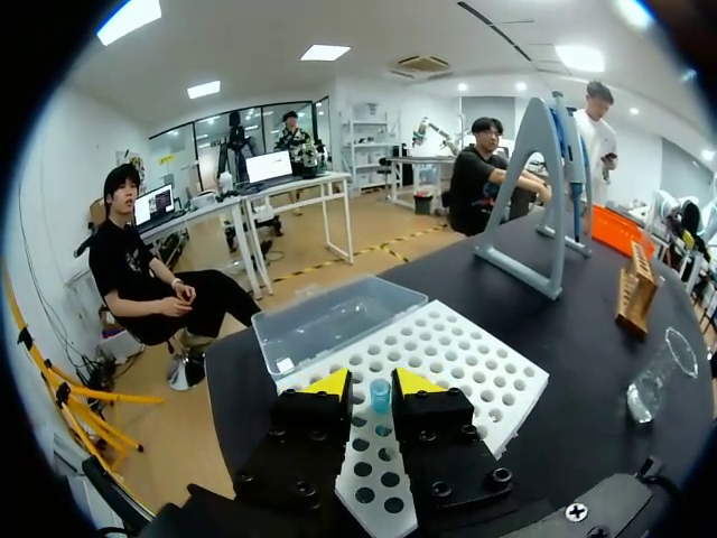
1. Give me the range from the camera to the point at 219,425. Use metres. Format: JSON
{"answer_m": 0.14}
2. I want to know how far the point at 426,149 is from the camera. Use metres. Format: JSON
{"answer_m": 4.83}
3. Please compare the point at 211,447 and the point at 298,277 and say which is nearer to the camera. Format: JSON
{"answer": "point at 211,447"}
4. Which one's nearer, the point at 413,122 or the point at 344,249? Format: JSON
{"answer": "point at 344,249"}
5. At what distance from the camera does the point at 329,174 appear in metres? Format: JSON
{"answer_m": 1.67}
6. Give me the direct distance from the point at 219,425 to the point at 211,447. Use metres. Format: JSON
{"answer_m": 1.01}
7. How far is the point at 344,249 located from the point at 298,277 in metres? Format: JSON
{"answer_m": 0.57}
